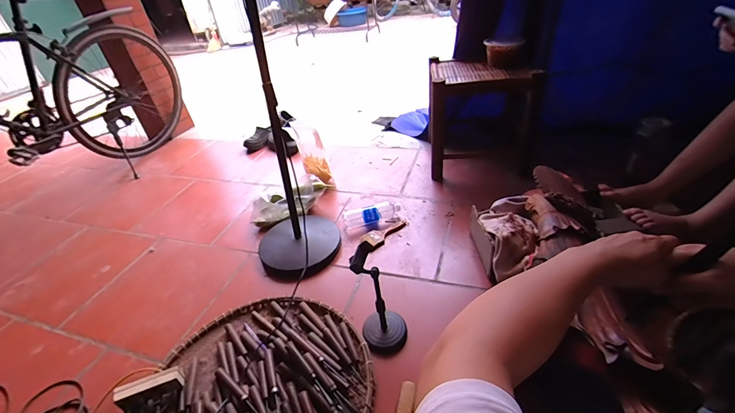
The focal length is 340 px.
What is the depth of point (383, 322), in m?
0.718
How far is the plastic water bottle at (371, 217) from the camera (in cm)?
121.1
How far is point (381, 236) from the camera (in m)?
1.145
